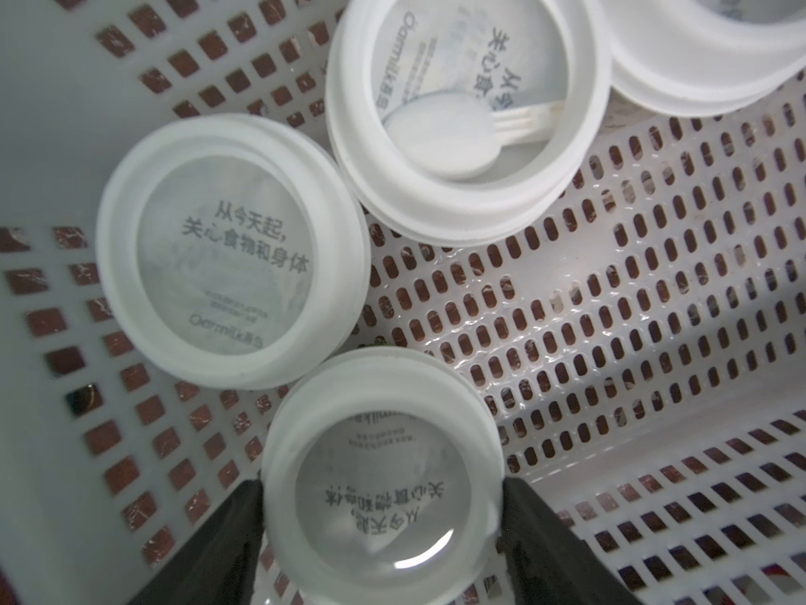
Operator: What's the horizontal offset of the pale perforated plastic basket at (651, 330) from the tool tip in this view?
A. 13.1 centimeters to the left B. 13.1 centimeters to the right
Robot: B. 13.1 centimeters to the right
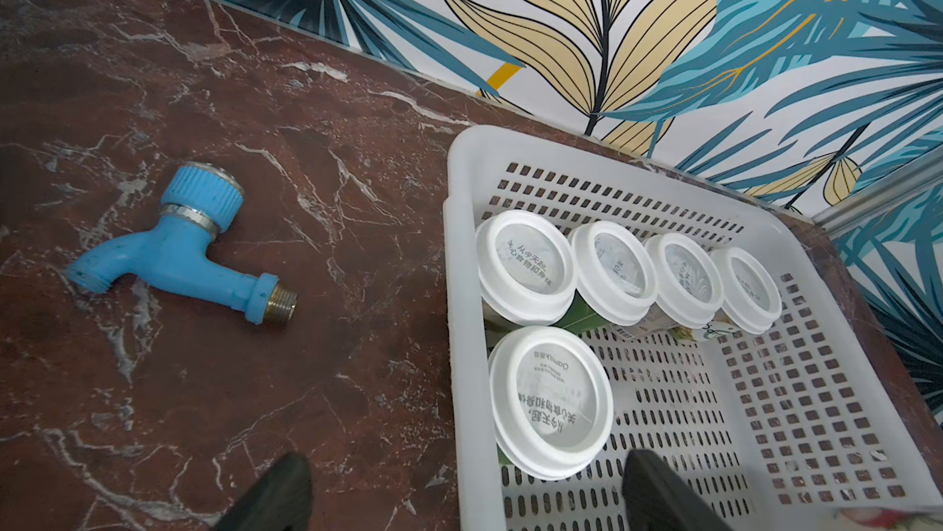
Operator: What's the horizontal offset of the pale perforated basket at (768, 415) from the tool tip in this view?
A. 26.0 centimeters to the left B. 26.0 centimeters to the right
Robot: B. 26.0 centimeters to the right
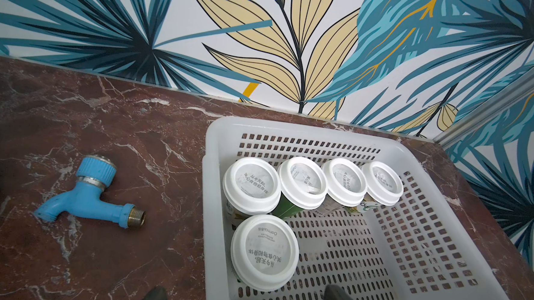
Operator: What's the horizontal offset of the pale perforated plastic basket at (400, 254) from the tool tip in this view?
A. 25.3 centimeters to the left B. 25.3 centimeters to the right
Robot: B. 25.3 centimeters to the right
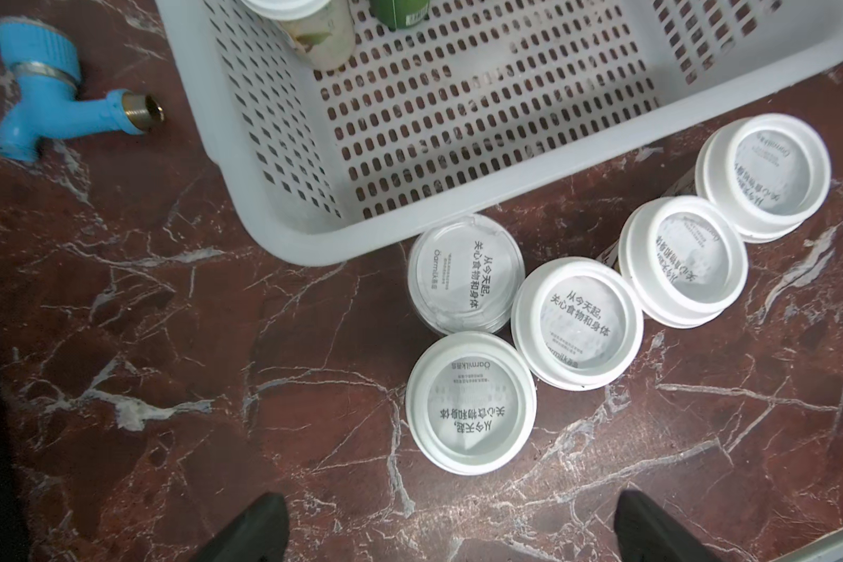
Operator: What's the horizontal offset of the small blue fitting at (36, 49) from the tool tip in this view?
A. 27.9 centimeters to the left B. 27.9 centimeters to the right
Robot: A. 27.9 centimeters to the left
